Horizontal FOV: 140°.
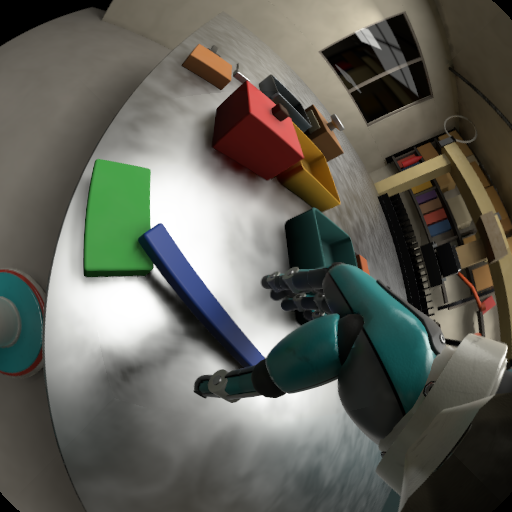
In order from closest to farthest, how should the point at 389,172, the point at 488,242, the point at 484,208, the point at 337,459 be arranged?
the point at 337,459
the point at 488,242
the point at 484,208
the point at 389,172

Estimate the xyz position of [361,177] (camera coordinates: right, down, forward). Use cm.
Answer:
(78.7, -58.6, 135.6)

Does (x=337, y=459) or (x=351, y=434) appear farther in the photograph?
(x=351, y=434)

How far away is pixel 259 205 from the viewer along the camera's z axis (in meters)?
0.232

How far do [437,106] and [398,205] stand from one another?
8.602 ft

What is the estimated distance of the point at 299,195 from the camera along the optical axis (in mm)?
309

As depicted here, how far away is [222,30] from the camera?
0.449 m

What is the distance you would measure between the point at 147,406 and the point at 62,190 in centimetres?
110.7

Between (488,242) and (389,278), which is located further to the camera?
(488,242)

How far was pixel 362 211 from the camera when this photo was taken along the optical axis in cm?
78.7

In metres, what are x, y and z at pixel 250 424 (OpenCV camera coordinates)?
(-0.004, 0.137, 0.133)

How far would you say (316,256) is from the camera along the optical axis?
0.696 feet

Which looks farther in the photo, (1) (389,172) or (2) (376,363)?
(1) (389,172)

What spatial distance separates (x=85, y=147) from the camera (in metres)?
0.774

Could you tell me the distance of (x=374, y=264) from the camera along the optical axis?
2.137 feet

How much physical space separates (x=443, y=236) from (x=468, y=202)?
1071 mm

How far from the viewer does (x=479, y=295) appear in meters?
1.898

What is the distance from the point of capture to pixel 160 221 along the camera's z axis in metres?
0.136

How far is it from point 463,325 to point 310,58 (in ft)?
15.421

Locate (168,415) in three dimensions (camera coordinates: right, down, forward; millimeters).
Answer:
(-54, 98, 95)

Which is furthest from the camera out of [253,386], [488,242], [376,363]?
[488,242]

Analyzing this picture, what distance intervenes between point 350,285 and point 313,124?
531mm

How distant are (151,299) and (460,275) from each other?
8.008 feet
